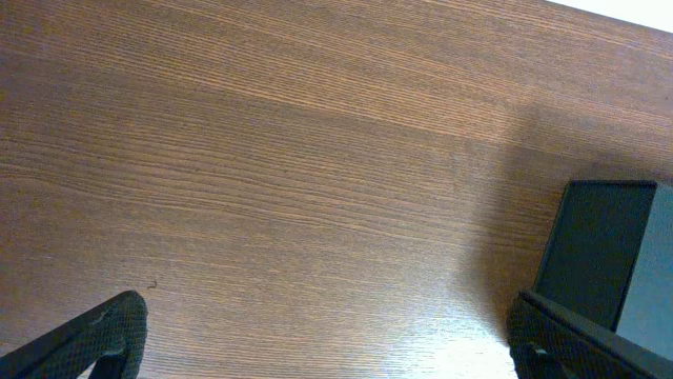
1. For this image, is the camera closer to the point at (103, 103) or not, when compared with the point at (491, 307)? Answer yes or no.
Yes
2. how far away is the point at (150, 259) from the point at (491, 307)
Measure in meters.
0.321
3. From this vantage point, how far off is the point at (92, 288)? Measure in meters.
0.283
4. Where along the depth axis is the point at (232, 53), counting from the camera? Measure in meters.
0.296
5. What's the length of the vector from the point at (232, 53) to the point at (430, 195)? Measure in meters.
0.220
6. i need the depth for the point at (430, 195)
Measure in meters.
0.325
